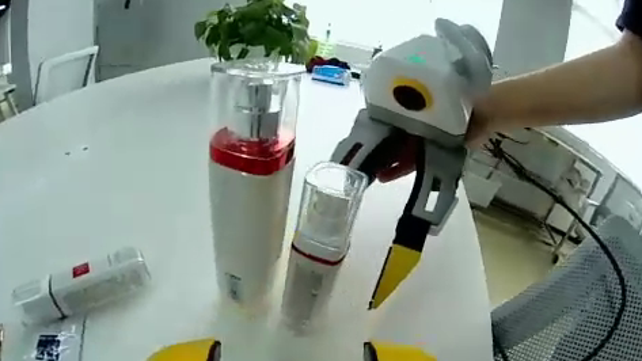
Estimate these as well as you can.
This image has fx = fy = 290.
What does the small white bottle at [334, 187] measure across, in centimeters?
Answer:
Approximately 2.7 centimeters
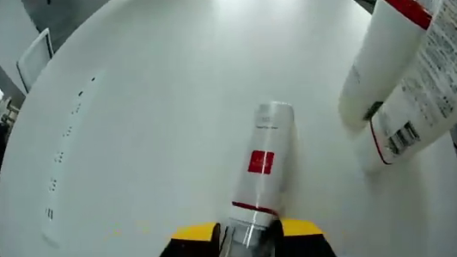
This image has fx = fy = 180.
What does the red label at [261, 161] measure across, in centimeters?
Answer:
Approximately 1.4 centimeters
